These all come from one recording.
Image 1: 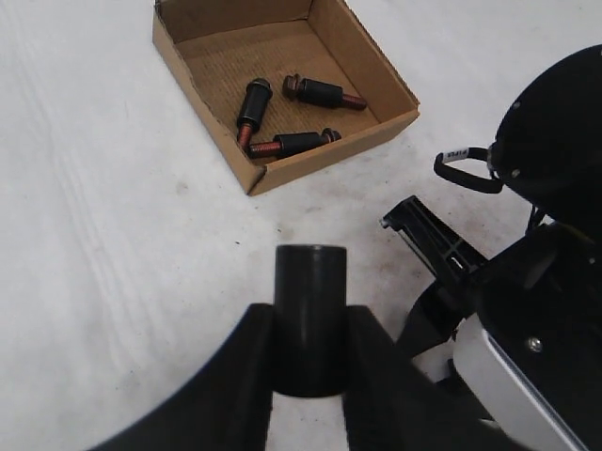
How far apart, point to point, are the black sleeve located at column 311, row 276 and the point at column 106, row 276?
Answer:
about 8.0 in
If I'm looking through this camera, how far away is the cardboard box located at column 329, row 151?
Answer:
about 12.8 in
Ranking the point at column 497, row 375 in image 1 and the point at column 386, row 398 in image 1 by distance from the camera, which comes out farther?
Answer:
the point at column 497, row 375 in image 1
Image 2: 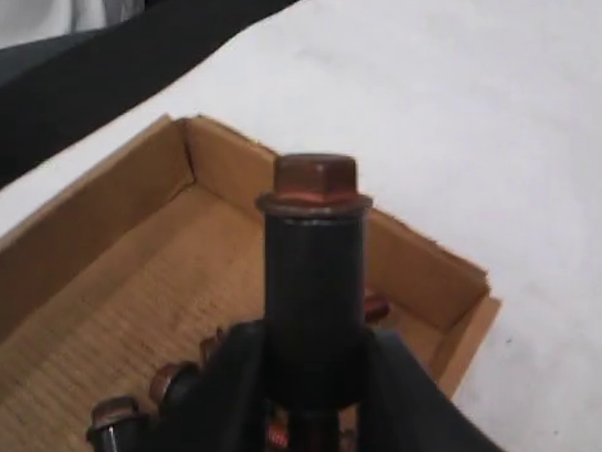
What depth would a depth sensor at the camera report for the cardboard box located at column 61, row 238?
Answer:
about 9.5 in
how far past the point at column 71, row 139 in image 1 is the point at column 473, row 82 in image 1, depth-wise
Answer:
about 7.0 in
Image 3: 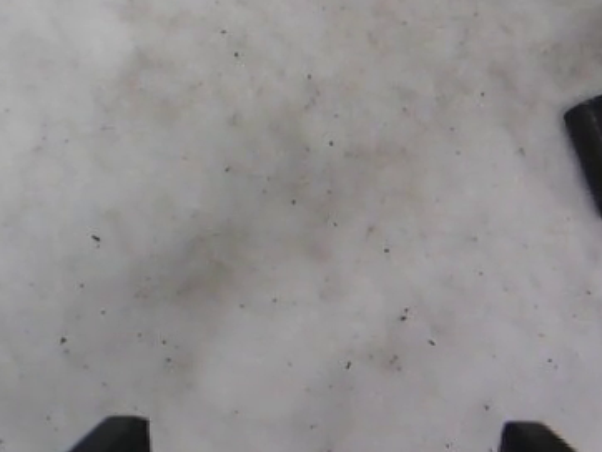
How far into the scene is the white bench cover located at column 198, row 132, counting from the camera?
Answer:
about 8.8 in
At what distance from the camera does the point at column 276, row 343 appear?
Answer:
about 8.5 in
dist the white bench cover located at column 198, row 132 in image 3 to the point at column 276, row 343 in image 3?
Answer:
about 2.4 in
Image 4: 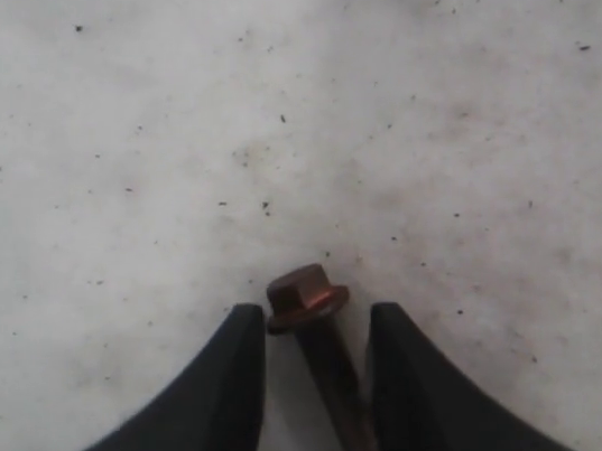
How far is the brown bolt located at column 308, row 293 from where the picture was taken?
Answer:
about 4.8 in
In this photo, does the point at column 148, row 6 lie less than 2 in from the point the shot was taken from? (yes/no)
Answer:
no
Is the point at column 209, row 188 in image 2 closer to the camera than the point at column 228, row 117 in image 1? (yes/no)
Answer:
yes
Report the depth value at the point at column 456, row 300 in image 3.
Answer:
about 8.9 in
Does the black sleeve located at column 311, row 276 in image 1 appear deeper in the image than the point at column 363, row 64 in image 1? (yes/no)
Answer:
no
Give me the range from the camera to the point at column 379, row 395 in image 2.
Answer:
about 3.8 in
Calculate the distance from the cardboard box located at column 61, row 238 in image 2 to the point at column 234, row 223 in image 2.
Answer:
about 2.8 in
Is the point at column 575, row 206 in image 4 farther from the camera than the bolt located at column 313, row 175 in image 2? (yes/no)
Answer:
yes
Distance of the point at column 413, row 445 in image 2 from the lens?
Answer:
about 3.1 in
